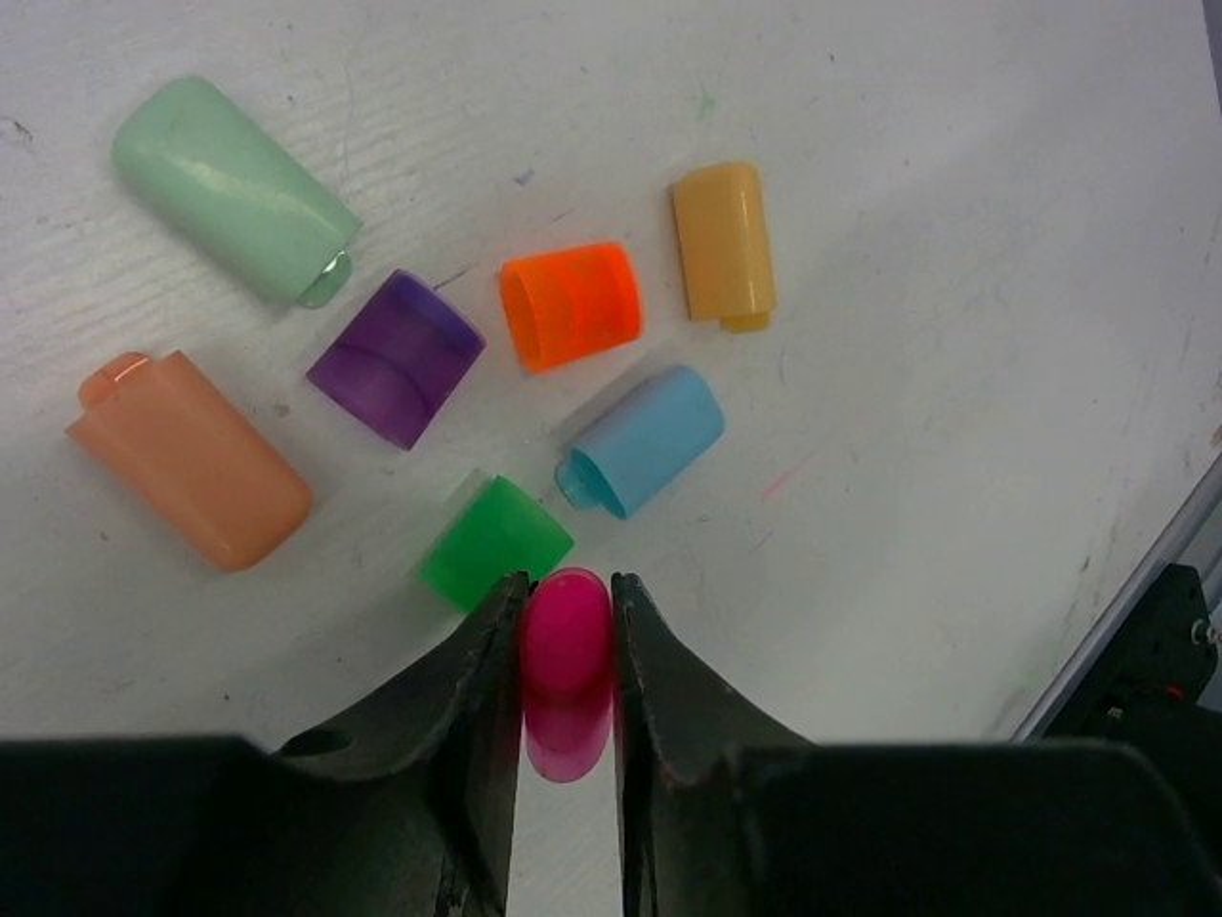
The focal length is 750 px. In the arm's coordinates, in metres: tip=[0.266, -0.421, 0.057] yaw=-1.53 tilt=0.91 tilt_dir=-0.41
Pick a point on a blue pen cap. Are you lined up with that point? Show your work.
Blue pen cap: pixel (659, 428)
Where the gripper would land if lowered straight down: (518, 560)
Offset right in the image ≈ 0.037 m
Offset up in the image ≈ 0.031 m
Image right, in the arm's axes = (cos(yaw), sin(yaw)) = (cos(-1.53), sin(-1.53)) = (0.041, -0.999)
Image up, in the arm's axes = (-sin(yaw), cos(yaw)) = (0.999, 0.041)
Move = offset right × image right + offset up × image up = 0.037 × (0.041, -0.999) + 0.031 × (0.999, 0.041) = (0.032, -0.036) m
Goal = tip + move = (0.266, -0.421) + (0.032, -0.036) = (0.298, -0.457) m
Length of the move = √(0.032² + (-0.036)²) = 0.048 m
Lined up (within 0.02 m)? 0.048 ≥ 0.02, so no
